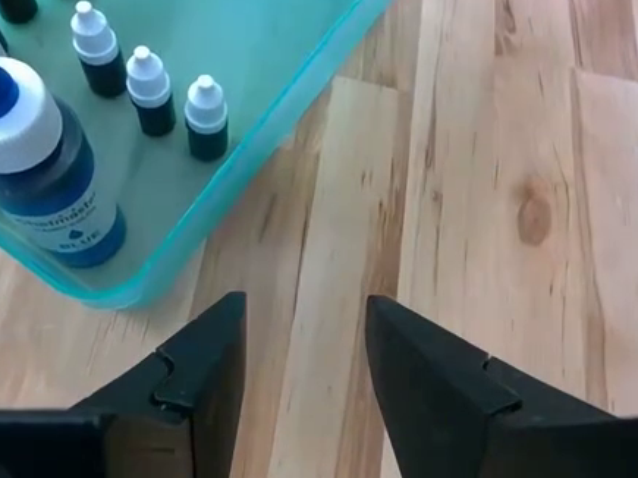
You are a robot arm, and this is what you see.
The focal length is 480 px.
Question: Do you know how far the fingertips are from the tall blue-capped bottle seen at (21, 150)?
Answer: 8.9 centimeters

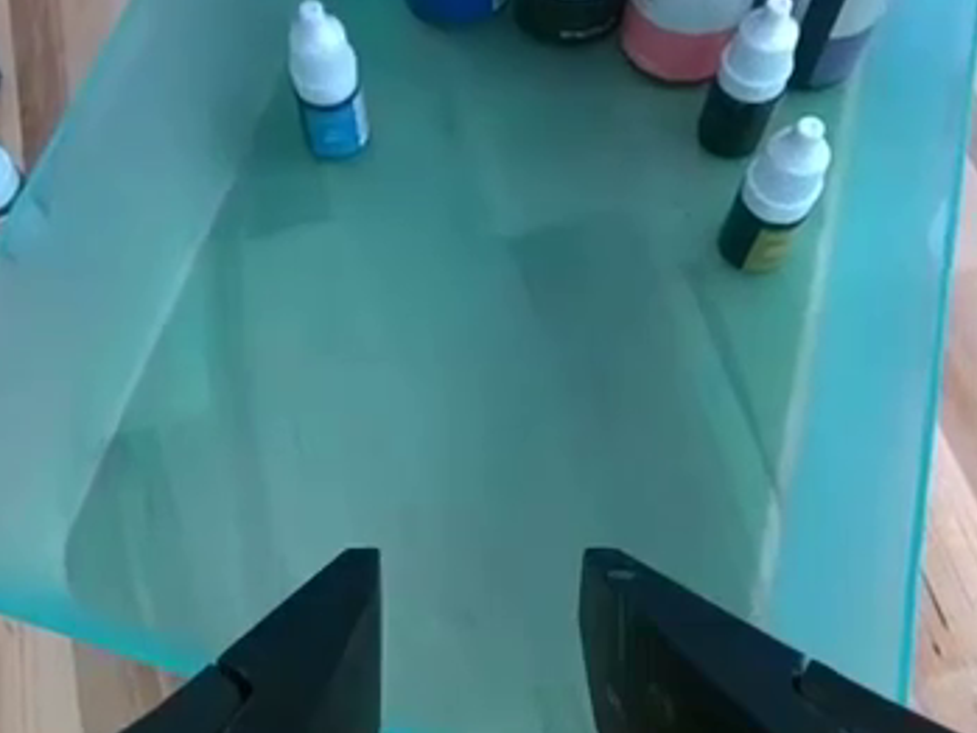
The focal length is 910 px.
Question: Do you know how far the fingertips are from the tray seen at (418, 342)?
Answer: 14.5 centimeters

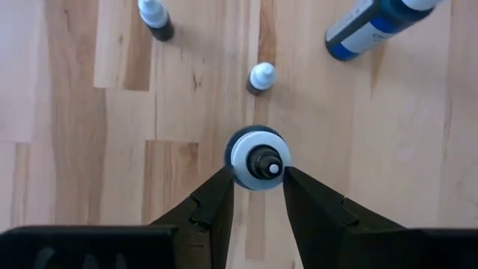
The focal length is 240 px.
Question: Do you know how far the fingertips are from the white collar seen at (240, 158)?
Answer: 1.4 centimeters

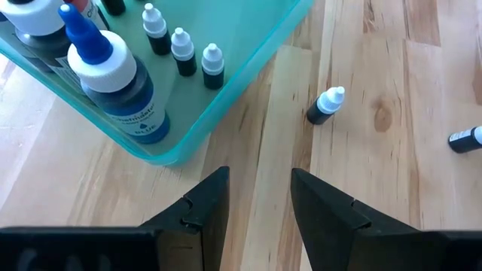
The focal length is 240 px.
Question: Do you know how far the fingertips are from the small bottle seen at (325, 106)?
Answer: 10.9 centimeters

